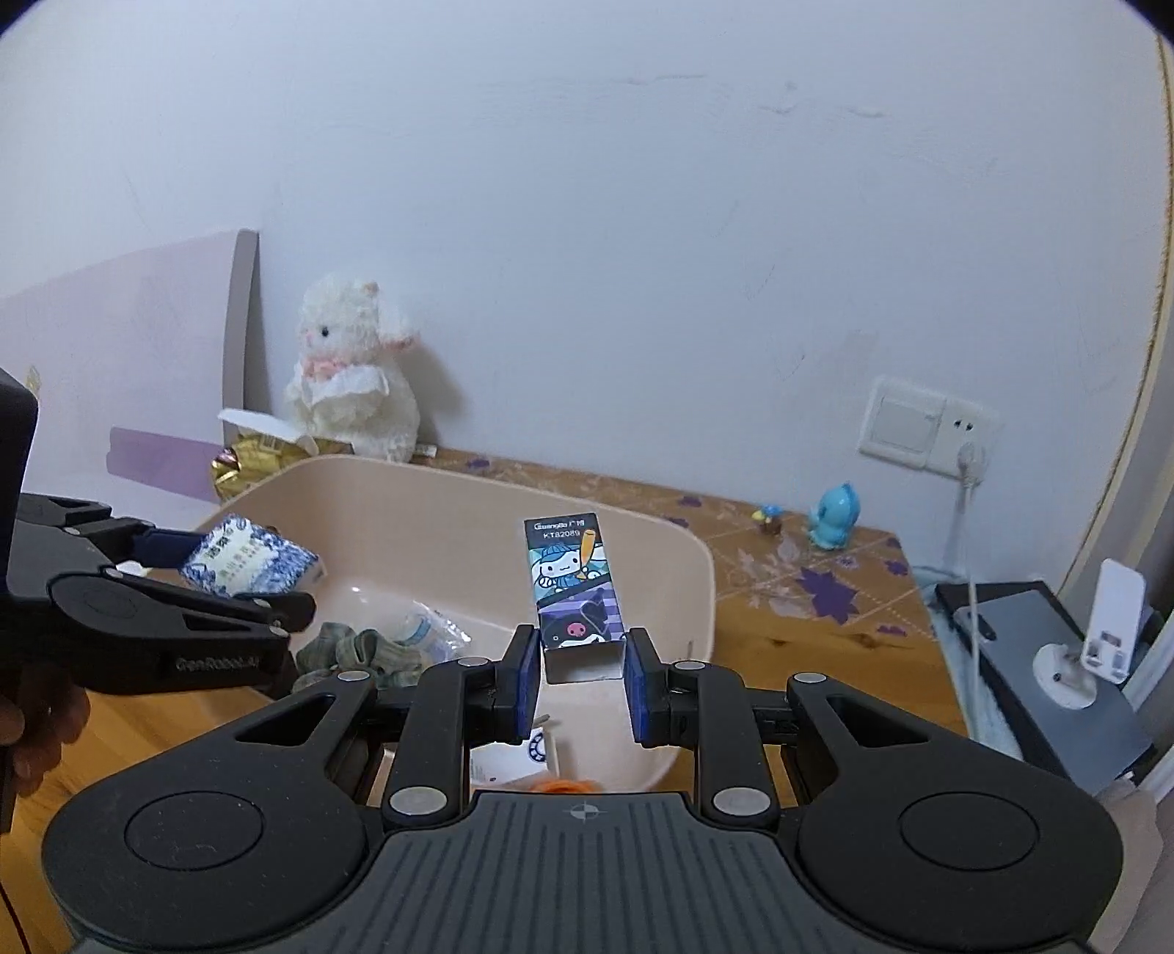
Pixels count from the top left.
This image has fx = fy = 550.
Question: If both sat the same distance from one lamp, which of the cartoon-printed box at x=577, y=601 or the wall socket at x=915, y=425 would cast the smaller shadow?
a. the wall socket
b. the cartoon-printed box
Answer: b. the cartoon-printed box

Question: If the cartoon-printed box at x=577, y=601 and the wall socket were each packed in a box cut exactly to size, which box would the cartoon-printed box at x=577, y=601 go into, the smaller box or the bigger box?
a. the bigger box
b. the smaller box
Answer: b. the smaller box

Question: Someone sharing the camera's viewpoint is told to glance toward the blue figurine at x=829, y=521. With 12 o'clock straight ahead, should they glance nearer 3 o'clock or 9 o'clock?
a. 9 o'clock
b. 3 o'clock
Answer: b. 3 o'clock

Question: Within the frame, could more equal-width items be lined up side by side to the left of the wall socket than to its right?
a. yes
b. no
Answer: a. yes

